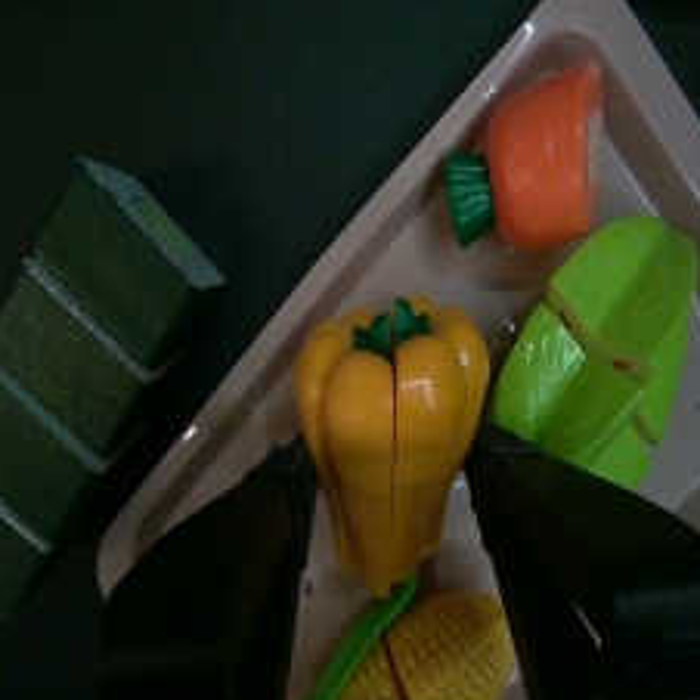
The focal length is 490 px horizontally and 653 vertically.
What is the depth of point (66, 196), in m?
0.11
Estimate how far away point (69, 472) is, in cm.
11.9
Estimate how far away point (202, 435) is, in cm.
14.3
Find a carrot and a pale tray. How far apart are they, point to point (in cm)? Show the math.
Carrot: pixel (540, 159), depth ≈ 11.9 cm
Pale tray: pixel (633, 72), depth ≈ 13.8 cm
Offset in the image plane ≈ 4.2 cm
Depth offset = 13.8 − 11.9 = 1.9 cm
Straight-line distance = √(offset in the image plane² + depth offset²) = √(4.2² + 1.9²) = 4.6 cm
